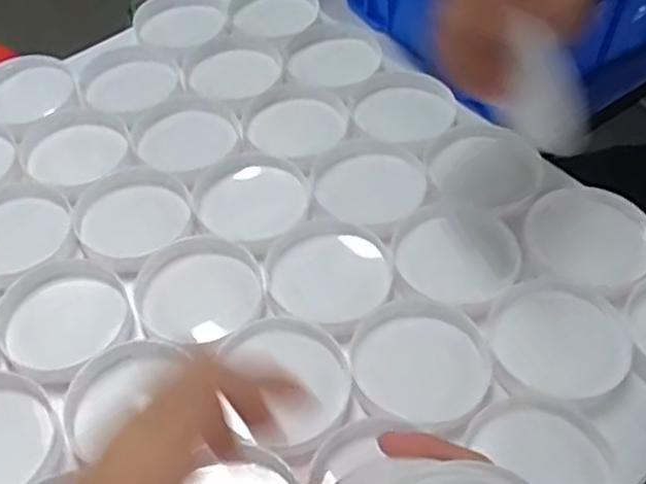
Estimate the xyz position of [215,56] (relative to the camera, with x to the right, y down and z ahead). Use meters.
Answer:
(-0.088, -0.153, 0.585)

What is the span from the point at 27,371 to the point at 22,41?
231.4cm

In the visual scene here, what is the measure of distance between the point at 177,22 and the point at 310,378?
1.153ft

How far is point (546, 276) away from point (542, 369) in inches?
2.42

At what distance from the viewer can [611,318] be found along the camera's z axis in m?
0.420

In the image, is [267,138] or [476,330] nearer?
[476,330]

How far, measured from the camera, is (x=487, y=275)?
0.444 meters

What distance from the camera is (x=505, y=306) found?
1.404 ft

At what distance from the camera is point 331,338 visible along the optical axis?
40.8 centimetres

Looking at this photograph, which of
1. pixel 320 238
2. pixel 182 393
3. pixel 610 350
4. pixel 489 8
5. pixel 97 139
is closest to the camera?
pixel 182 393

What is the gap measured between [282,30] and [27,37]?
2.108m

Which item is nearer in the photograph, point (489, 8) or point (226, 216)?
point (489, 8)

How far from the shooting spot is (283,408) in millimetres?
390

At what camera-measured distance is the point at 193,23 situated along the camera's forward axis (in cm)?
60.4

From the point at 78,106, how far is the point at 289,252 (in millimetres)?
221

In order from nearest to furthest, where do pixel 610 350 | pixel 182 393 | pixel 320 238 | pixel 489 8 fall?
pixel 182 393, pixel 489 8, pixel 610 350, pixel 320 238

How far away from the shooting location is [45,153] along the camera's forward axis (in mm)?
536

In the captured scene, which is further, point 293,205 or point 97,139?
point 97,139

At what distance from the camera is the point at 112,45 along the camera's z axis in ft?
1.894

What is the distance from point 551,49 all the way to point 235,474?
26.4cm

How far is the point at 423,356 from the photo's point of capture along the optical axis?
1.384 ft

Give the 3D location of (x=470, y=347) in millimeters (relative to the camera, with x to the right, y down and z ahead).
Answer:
(85, 61, 417)

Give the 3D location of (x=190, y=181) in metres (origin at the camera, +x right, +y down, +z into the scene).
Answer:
(-0.091, -0.041, 0.483)
